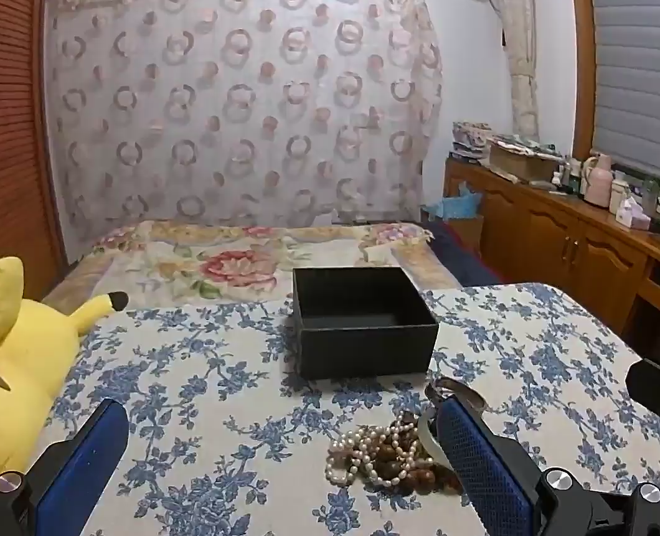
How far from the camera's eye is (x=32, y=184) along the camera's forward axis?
3.049 feet

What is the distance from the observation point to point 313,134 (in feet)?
6.95

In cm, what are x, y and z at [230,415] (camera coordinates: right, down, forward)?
(-8.2, 12.4, 29.8)

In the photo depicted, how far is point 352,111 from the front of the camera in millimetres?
2108

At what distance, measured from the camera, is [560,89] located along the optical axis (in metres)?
1.76

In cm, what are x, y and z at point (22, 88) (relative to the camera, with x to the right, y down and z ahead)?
(-91.6, -58.5, 79.6)

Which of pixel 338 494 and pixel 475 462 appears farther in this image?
pixel 338 494

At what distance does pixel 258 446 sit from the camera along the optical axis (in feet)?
0.89

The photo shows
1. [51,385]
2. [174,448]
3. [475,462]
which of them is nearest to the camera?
[475,462]

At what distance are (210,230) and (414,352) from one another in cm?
127.1

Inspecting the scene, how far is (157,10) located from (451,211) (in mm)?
1971

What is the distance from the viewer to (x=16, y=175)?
827 mm

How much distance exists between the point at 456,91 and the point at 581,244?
1.34m

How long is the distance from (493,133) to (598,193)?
86.7 centimetres

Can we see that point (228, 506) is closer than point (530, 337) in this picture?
Yes

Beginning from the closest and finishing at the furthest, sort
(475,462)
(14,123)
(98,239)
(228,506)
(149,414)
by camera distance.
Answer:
(475,462), (228,506), (149,414), (14,123), (98,239)

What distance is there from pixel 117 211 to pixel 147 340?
1.96 meters

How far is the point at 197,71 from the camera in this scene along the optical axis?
181.7cm

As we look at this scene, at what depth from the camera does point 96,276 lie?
1.00 m

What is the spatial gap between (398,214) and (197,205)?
1230 millimetres

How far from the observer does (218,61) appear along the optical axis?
5.988 ft

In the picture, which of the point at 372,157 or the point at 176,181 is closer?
the point at 176,181

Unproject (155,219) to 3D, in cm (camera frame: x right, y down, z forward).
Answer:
(-101.4, -29.7, 207.1)
